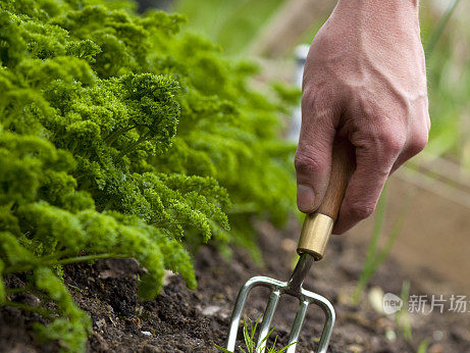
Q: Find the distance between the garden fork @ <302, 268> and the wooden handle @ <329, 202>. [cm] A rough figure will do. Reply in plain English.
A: Going straight from the garden fork @ <302, 268> to the wooden handle @ <329, 202> covers 8 centimeters.
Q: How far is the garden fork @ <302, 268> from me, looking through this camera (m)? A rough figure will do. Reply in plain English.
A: From where the picture was taken, the garden fork @ <302, 268> is about 1.00 meters away.
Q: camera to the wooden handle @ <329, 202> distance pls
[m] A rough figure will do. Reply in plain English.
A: The wooden handle @ <329, 202> has a depth from the camera of 0.95 meters.
